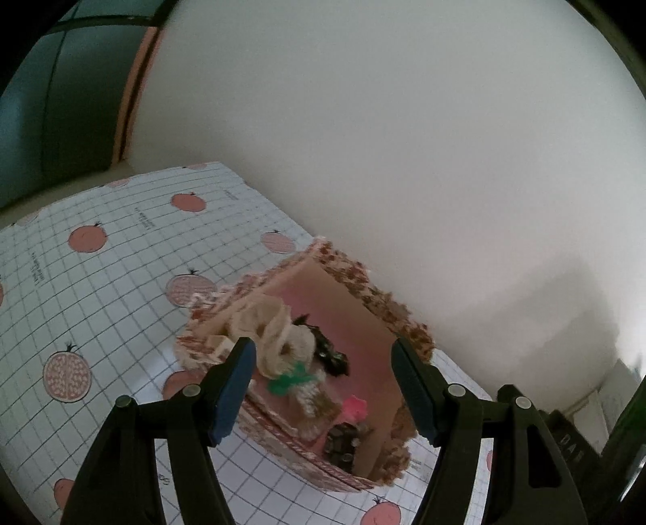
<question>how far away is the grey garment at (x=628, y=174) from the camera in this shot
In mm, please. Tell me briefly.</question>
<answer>This photo doesn't show any grey garment.</answer>
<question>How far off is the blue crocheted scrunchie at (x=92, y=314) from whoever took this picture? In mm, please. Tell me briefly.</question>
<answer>The camera can't see the blue crocheted scrunchie from here.</answer>
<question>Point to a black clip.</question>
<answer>(x=327, y=351)</answer>
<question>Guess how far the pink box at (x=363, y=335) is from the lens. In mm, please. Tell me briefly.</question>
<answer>I'd estimate 375 mm.</answer>
